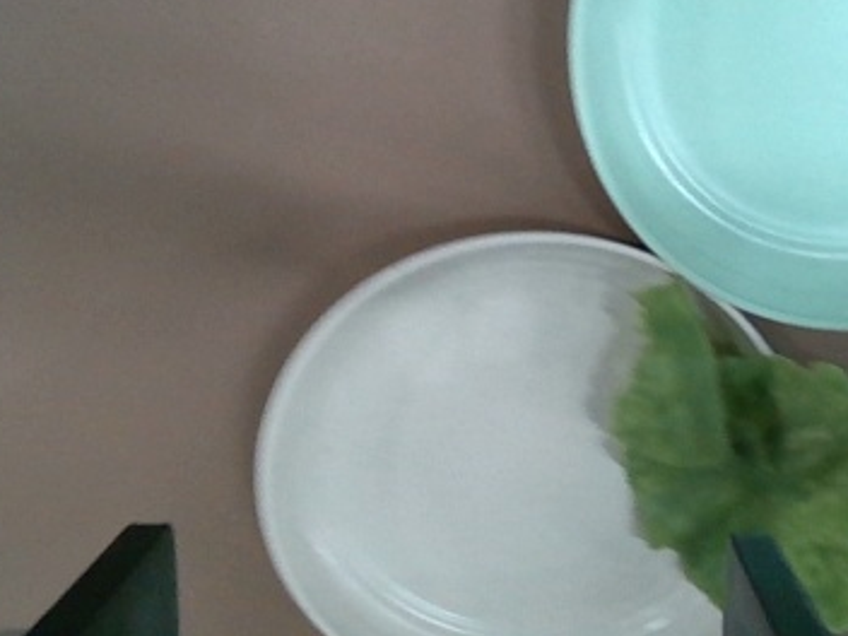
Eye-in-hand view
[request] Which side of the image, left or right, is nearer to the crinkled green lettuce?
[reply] Right
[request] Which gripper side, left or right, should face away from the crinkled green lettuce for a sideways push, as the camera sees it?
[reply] Left
